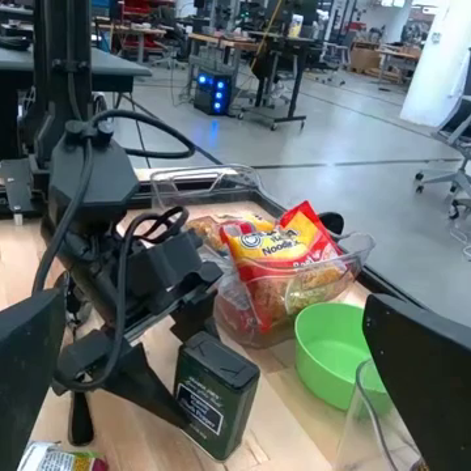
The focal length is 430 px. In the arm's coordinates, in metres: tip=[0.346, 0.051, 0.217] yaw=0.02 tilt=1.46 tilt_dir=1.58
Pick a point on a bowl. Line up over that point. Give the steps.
Bowl: pixel (332, 351)
Spot straight below the gripper: below the picture
Offset right in the picture ≈ 0.173 m
Offset up in the picture ≈ 0.254 m
Picture right, in the arm's axes = (cos(yaw), sin(yaw)) = (cos(0.02), sin(0.02)) = (1.000, 0.020)
Picture up, in the arm's axes = (-sin(yaw), cos(yaw)) = (-0.020, 1.000)
Move = offset right · picture right + offset up · picture up = 0.173 · (1.000, 0.020) + 0.254 · (-0.020, 1.000) = (0.168, 0.257) m
New position = tip + move = (0.346, 0.051) + (0.168, 0.257) = (0.514, 0.308) m
Length of the move = √(0.168² + 0.257²) = 0.307 m
Lined up before the move (within 0.02 m)? 0.307 ≥ 0.02, so no
